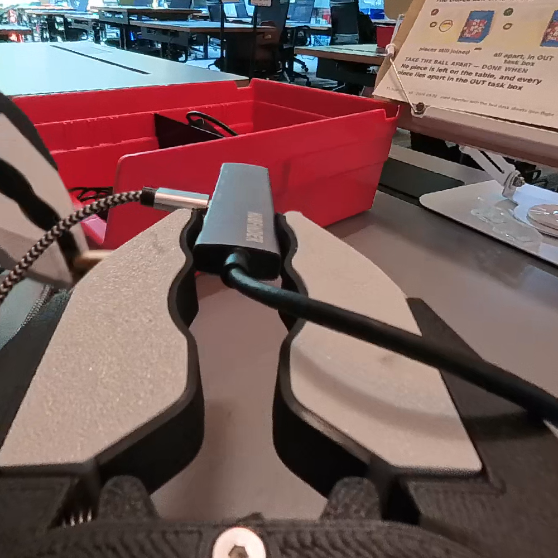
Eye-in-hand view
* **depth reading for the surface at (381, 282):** 10 centimetres
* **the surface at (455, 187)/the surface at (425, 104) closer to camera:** the surface at (425, 104)
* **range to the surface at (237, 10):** 437 centimetres
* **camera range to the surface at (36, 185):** 20 centimetres
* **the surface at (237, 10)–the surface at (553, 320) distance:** 496 centimetres
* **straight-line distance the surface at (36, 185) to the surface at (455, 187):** 45 centimetres
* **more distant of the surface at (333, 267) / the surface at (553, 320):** the surface at (553, 320)
